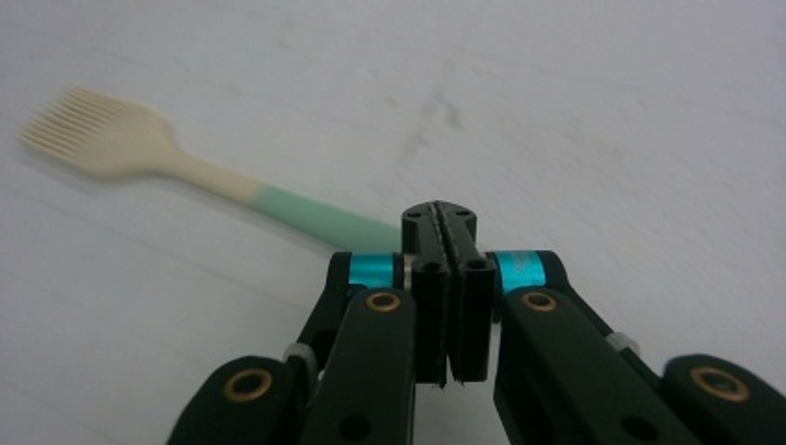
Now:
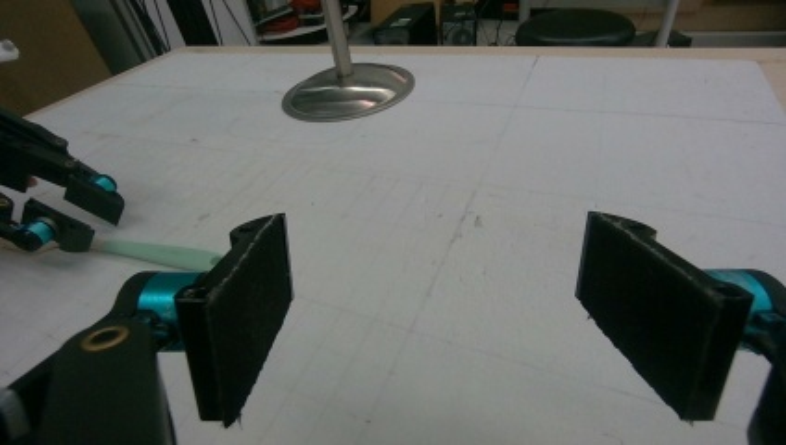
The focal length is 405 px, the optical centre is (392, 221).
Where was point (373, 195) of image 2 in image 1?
[286, 56]
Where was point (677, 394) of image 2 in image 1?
on the gripper
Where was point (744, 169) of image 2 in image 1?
out of view
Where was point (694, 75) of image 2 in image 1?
out of view
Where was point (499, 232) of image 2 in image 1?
[485, 138]
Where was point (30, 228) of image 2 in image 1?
moved
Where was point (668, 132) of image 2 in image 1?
out of view
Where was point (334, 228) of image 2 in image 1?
[215, 111]
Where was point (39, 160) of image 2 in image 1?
moved
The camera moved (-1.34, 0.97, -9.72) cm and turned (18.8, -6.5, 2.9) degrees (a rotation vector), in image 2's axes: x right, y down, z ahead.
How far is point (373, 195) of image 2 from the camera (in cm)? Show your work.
Match in image 1: (286, 56)
Lens distortion: small
With the camera's turn undone = (286, 56) rotated by (-18.8, 6.5, -2.9) degrees = (336, 203)
Shift in x = 336 − 373 = -37 px
Pixels from centre = 336 − 392 = -56 px
Depth = (focal length × move right − pixels from centre × move ahead) ÷ shift = (405 × (-1.34) − (-56) × (-9.72)) ÷ (-37) = (-542.7 − 544.32) ÷ (-37) = -1087.02 ÷ (-37) = 29.4 cm
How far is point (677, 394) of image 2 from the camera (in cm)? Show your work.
Match in image 1: it moves with the camera, so can't triangulate
Estimated depth ≈ 7.0 cm
